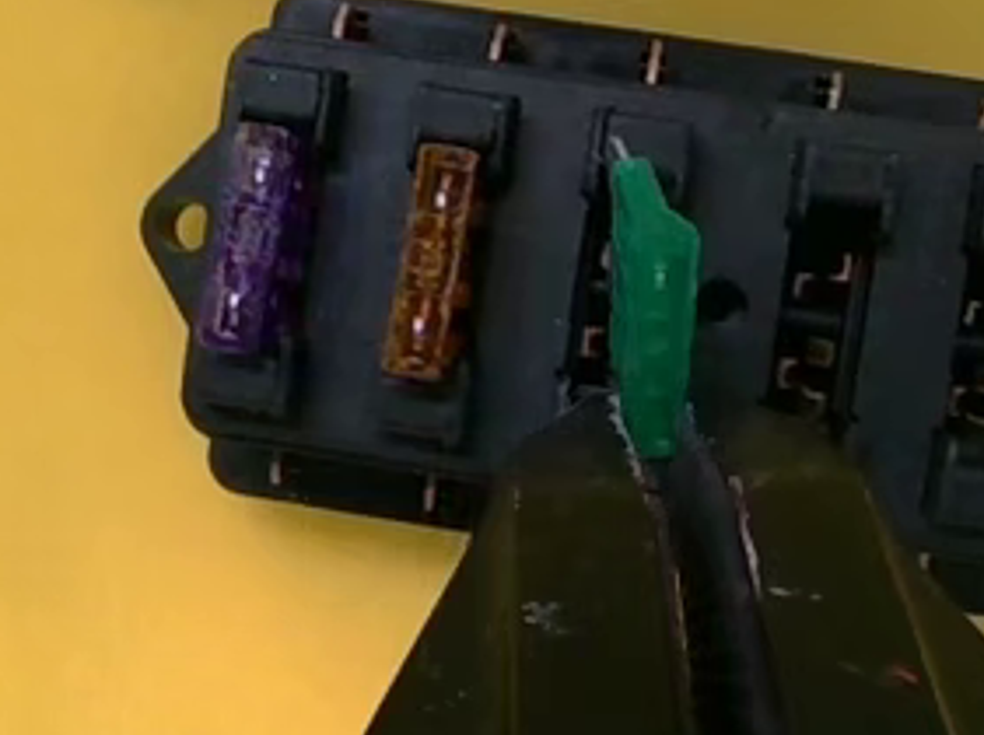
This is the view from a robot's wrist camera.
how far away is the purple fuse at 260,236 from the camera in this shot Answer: 4 inches
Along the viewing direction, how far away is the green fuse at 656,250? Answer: 4 inches
